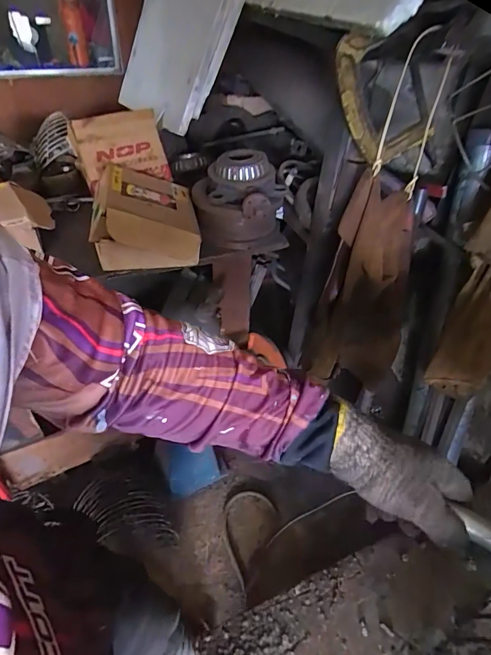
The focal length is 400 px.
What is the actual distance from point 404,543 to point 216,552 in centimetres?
96.0

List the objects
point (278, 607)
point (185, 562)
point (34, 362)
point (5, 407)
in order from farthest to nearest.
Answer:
point (185, 562), point (278, 607), point (34, 362), point (5, 407)

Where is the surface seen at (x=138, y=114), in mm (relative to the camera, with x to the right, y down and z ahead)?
(-277, -550, 1033)

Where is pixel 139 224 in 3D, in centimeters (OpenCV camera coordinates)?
(-20.9, -20.4, 79.2)

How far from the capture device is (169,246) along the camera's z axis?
817 mm

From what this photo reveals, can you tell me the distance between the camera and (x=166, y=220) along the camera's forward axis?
84.8cm

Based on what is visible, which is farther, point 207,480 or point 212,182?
point 207,480

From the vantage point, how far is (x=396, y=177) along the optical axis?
1.195 m

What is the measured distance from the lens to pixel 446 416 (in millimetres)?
1076

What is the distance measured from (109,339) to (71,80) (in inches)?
65.50

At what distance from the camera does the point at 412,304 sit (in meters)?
1.302

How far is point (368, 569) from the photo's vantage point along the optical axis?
359mm

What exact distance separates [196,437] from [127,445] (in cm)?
101.3

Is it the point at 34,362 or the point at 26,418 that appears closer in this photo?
the point at 34,362

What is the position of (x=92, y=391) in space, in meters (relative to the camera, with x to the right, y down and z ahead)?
(-0.108, 0.045, 0.282)

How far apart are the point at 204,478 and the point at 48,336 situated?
1176 mm

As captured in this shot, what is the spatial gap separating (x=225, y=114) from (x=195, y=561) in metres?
1.426

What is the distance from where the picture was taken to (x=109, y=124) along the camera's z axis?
1.005m

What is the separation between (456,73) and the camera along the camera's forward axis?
777mm

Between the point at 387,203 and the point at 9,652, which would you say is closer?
the point at 9,652

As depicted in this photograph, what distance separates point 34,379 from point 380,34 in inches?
26.32

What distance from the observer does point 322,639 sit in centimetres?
31.9

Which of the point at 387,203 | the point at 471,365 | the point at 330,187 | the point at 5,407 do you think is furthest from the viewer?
the point at 471,365
